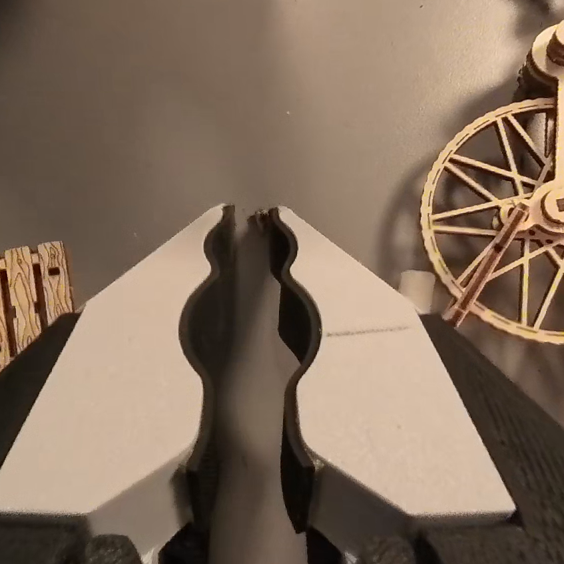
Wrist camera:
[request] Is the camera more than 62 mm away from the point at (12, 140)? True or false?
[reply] true
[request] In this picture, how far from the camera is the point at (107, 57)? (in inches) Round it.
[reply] approx. 6 in
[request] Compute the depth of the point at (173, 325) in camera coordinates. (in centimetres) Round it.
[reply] approx. 9 cm
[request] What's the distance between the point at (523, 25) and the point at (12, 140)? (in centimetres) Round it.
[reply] approx. 16 cm
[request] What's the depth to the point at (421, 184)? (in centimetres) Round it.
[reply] approx. 16 cm
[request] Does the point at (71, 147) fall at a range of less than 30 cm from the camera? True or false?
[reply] true
